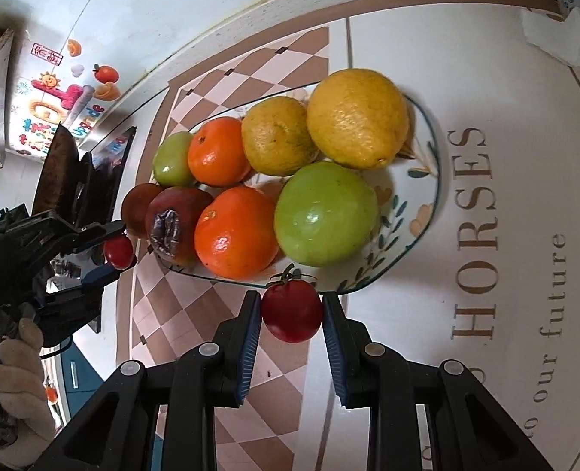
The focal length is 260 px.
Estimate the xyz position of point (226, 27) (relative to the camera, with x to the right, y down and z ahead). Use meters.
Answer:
(-0.088, -0.285, 0.272)

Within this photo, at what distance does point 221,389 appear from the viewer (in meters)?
0.06

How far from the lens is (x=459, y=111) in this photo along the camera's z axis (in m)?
0.15

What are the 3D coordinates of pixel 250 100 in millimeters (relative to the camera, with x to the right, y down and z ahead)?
(-42, -147, 259)

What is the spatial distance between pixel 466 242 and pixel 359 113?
100mm

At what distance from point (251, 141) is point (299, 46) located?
171mm

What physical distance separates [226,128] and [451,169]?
0.546 feet

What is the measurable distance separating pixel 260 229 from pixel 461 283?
12.7 centimetres

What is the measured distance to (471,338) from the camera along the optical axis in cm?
12.3

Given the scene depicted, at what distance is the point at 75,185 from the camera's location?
0.36 metres

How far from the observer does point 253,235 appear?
15.5 centimetres

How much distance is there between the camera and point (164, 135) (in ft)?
1.13

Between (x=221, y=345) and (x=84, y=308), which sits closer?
(x=221, y=345)

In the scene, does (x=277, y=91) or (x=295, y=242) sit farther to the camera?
(x=277, y=91)

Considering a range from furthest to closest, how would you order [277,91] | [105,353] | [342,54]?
[105,353]
[277,91]
[342,54]

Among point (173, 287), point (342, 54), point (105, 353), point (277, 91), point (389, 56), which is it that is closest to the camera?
point (389, 56)

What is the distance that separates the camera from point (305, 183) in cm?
13.4

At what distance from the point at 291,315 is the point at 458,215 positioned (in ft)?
0.39

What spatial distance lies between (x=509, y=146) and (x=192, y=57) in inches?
16.77

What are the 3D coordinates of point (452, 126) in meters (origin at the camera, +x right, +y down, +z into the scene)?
(0.115, -0.076, 0.150)

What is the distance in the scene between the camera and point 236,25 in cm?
27.1

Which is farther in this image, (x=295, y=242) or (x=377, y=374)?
(x=295, y=242)

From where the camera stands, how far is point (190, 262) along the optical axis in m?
0.19
